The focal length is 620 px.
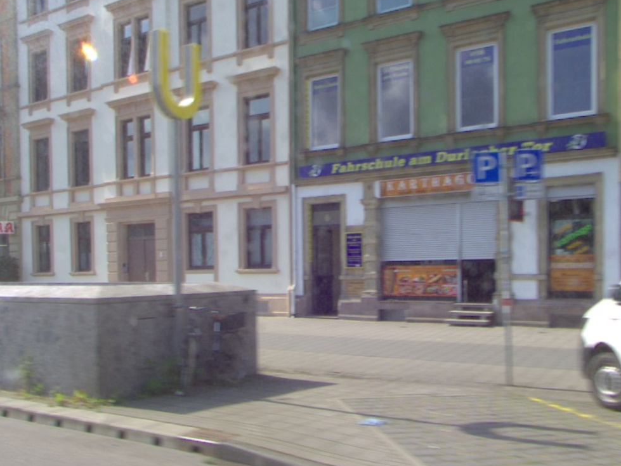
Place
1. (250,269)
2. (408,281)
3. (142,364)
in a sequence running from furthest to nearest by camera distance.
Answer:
1. (250,269)
2. (408,281)
3. (142,364)

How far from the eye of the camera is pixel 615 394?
6424mm

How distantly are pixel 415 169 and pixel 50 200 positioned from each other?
16.4 metres

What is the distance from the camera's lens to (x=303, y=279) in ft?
65.3

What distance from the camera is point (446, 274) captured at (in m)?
18.8

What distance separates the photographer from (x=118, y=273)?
2413 centimetres

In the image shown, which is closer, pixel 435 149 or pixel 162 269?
pixel 435 149

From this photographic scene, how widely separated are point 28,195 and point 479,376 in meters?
23.0

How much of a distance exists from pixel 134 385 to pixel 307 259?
12018mm

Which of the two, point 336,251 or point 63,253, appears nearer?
point 336,251

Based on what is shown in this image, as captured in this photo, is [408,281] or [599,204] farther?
[408,281]

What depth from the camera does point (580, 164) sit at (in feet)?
49.0

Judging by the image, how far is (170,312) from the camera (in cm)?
857

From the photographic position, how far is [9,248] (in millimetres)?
27515

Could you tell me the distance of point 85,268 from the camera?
24928 mm

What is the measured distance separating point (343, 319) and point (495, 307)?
4487 millimetres

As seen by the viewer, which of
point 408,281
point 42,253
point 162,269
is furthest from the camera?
point 42,253

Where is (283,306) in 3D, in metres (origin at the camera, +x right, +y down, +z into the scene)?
(-0.82, 2.21, 19.37)

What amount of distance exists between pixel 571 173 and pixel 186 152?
45.0 ft

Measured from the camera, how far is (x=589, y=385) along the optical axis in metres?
6.83

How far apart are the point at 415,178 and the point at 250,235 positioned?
6352mm

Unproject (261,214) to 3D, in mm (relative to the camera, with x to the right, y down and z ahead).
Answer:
(-1549, -565, 20139)

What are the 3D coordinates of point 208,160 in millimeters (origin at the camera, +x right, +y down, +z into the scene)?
(-3463, -2356, 21502)
